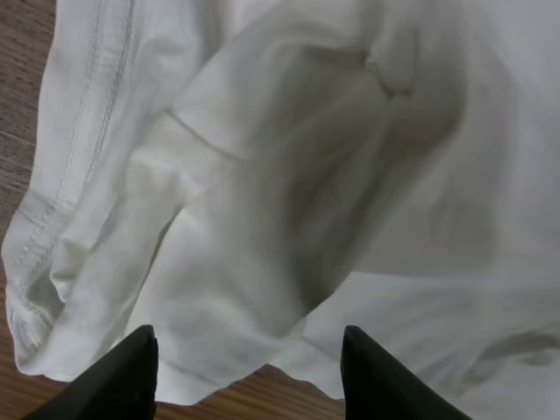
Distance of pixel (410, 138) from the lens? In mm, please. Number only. 132
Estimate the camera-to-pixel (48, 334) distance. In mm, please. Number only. 151
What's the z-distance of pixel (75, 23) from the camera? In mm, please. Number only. 104
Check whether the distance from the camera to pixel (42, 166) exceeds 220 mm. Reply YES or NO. NO
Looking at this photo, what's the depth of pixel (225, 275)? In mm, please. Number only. 141
